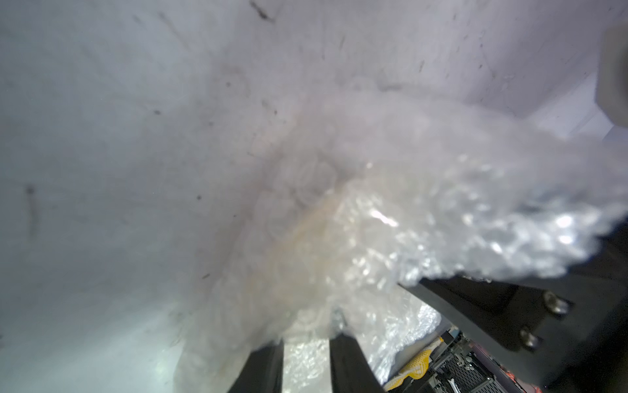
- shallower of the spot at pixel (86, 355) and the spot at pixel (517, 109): The spot at pixel (86, 355).
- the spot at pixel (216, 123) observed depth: 5.7 centimeters.
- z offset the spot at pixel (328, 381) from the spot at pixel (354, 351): 5.7 centimeters.
